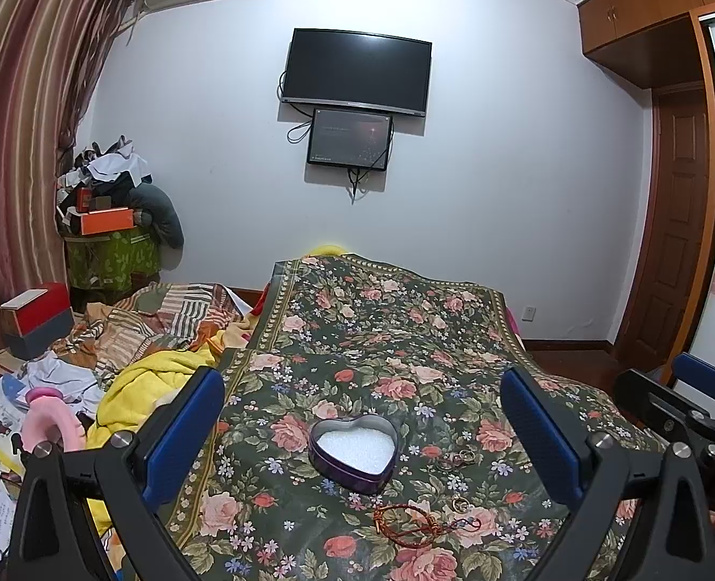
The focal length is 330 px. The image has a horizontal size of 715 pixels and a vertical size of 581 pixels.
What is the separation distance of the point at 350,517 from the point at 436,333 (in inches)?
25.21

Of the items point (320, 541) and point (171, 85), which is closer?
point (320, 541)

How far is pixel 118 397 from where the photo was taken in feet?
1.376

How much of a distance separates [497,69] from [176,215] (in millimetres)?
1963

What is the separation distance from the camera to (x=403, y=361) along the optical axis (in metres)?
0.533

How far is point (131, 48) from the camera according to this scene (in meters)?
1.274

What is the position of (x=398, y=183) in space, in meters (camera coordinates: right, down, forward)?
(0.210, -0.551, 1.627)

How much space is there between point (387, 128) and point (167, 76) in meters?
1.334

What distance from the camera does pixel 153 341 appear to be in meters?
0.787

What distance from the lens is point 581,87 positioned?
142.3 cm

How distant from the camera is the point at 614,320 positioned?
1.919 metres

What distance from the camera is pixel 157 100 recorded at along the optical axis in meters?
1.411

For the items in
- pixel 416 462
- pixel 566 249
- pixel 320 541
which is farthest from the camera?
pixel 566 249

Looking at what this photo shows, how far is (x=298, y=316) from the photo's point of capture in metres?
0.769

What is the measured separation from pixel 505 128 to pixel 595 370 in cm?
165.2

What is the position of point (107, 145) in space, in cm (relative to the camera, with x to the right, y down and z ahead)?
(-155.2, -87.1, 144.4)

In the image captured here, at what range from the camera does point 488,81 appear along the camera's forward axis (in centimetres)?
144.4

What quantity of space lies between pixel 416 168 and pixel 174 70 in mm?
1528

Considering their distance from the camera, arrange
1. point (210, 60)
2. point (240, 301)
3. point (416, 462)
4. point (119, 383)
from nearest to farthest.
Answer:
1. point (416, 462)
2. point (119, 383)
3. point (240, 301)
4. point (210, 60)

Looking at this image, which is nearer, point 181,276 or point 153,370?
point 153,370

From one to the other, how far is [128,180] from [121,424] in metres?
1.363

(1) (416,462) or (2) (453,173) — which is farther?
(2) (453,173)

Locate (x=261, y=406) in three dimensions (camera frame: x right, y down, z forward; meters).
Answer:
(-0.126, 0.153, 0.402)
